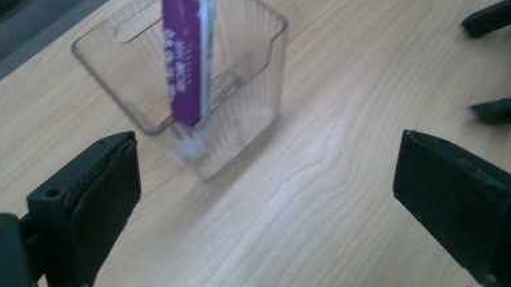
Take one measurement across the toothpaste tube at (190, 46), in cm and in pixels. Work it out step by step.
True size: about 3.3 cm
Edges: (164, 46), (211, 46)
Size in the image = 211 - 164 = 47 px
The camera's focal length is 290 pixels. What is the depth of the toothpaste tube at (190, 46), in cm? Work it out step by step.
Distance = focal length * true size / size in the image = 290 * 3.3 / 47 = 20.4 cm
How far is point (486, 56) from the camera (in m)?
0.27
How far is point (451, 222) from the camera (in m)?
0.07
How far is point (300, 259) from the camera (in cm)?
21.1
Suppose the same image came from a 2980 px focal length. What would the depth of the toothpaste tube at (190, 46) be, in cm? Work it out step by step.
Distance = focal length * true size / size in the image = 2980 * 3.3 / 47 = 209.2 cm
